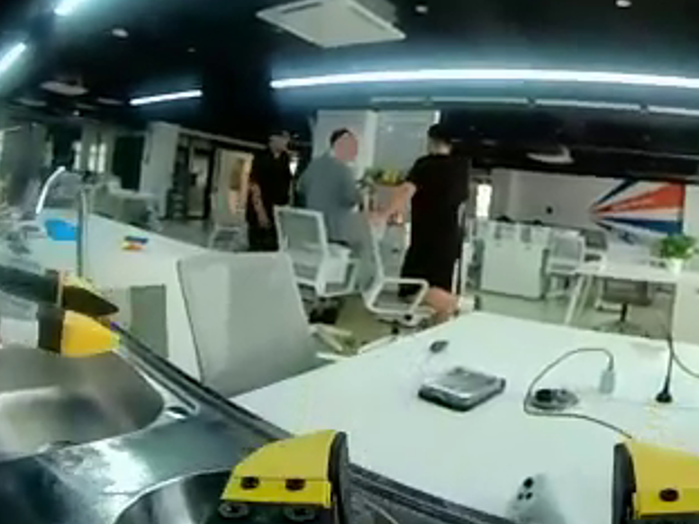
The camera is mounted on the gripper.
Query: How much distance separates the camera from the point at column 336, row 160? Measure in metres.
Result: 3.85 m
Query: How much distance separates the camera from the point at column 414, row 30? Measure in metres.
Result: 3.97 m
Query: How much distance separates the camera from the point at column 93, row 113? Measure in metres.
Result: 5.79 m
Query: How much distance separates the camera from the point at column 147, row 333? Measure in metres.
Result: 2.30 m
Query: How much distance separates the camera from the point at column 223, row 329? Measure in metres.
Result: 1.27 m
